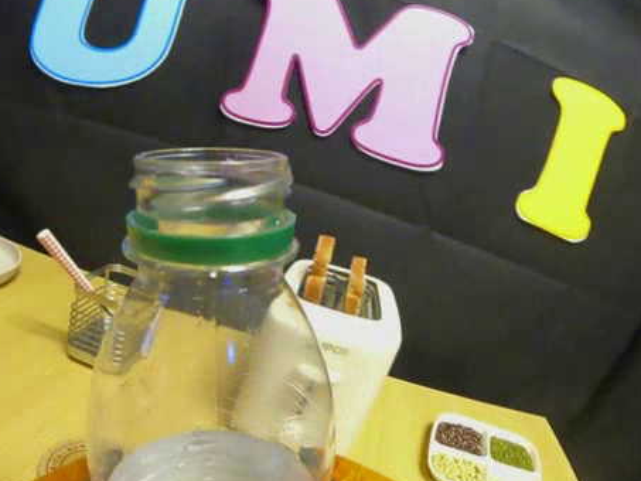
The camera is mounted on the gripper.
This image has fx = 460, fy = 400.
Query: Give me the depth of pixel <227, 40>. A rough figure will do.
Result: Roughly 64 cm
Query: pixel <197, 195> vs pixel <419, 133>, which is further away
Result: Pixel <419, 133>
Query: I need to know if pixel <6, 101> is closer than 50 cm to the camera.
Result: No
